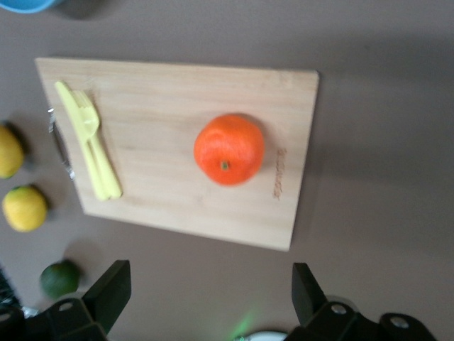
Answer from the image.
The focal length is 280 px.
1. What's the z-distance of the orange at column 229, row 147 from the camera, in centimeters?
26.9 cm
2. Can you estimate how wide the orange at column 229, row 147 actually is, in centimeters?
7.1 cm
